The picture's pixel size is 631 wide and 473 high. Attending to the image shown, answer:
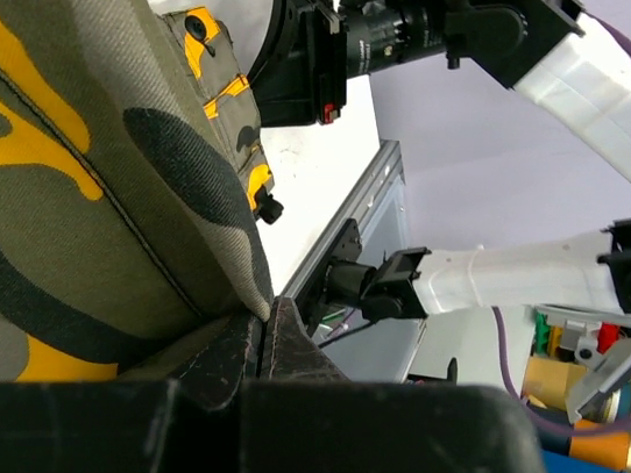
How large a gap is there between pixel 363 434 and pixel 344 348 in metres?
0.738

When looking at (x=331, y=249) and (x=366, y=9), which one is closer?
(x=366, y=9)

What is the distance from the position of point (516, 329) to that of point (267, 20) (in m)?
2.949

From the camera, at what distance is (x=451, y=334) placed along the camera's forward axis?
93.01 inches

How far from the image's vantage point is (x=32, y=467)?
0.095 ft

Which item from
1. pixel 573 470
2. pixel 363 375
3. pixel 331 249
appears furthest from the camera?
pixel 573 470

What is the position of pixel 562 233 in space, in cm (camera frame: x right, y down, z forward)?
(40.3, -0.5, 76.8)

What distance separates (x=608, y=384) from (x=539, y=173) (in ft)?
1.238

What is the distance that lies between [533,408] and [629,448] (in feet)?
1.684

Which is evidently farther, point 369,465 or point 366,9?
point 366,9

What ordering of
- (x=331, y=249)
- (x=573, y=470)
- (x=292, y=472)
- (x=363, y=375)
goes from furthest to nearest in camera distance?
1. (x=573, y=470)
2. (x=363, y=375)
3. (x=331, y=249)
4. (x=292, y=472)

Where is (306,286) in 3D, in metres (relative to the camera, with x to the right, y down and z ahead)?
(-0.012, 0.064, 0.584)

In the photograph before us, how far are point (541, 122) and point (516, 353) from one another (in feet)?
8.303

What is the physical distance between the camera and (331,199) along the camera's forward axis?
2.059 ft

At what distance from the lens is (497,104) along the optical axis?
67.1 cm

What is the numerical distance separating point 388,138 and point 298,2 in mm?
485

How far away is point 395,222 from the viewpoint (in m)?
0.851

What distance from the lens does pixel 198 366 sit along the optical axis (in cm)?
8.5

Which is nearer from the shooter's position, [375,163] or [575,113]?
[575,113]

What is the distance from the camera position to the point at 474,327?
8.270 ft

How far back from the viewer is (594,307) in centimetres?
43.4

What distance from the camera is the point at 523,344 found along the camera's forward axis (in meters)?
2.878

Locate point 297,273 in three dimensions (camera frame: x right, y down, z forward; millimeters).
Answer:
(-23, 47, 575)
